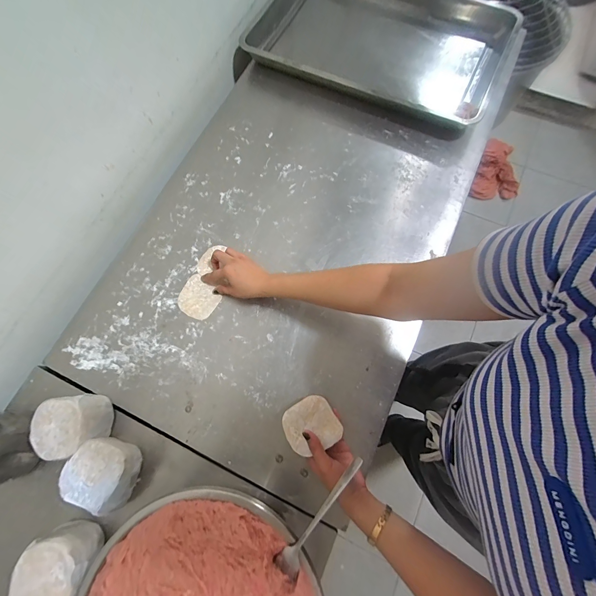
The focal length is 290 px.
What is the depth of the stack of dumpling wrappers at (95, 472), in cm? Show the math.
Endpoints: (120, 439), (85, 510)
Actual span ≈ 12.2 cm
Span in pixels = √((120 − 85)² + (510 − 439)²) = 79 px
Distance = focal length × actual span / span in pixels = 290 × 12.2 / 79 = 44.8 cm
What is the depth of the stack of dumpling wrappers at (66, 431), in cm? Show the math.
Endpoints: (29, 427), (112, 427)
Actual span ≈ 13.4 cm
Span in pixels = 112 − 29 = 83 px
Distance = focal length × actual span / span in pixels = 290 × 13.4 / 83 = 46.8 cm
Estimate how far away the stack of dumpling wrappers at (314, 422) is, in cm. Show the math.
Endpoints: (298, 401), (327, 449)
Actual span ≈ 8.8 cm
Span in pixels = √((327 − 298)² + (449 − 401)²) = 56 px
Distance = focal length × actual span / span in pixels = 290 × 8.8 / 56 = 45.6 cm
